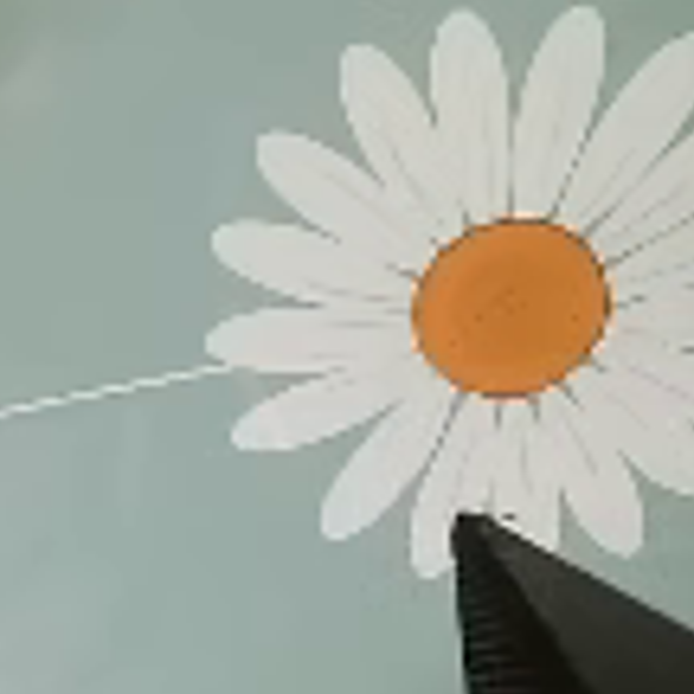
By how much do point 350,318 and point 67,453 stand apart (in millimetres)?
63

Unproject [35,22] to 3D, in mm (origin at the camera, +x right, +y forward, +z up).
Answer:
(-56, 275, 59)

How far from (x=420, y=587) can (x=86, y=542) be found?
71 millimetres

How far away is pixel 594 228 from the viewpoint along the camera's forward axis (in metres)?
0.301

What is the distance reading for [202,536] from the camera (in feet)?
1.048

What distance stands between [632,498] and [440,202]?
7.8cm

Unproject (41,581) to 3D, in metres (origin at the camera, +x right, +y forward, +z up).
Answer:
(-0.064, 0.320, -0.049)

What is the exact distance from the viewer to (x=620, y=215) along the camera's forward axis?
300mm

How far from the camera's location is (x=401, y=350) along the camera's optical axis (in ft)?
1.006

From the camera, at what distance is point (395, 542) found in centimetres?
32.4

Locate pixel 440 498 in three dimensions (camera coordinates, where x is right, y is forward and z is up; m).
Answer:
(0.019, 0.321, -0.031)

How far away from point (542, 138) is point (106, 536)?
119mm

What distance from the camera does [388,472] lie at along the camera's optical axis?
0.318 m

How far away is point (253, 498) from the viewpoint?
0.317m

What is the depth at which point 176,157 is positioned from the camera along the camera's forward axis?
0.287m

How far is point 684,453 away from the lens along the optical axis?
323 millimetres

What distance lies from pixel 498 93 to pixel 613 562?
4.15 inches

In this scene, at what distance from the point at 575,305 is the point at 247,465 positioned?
7.3 centimetres
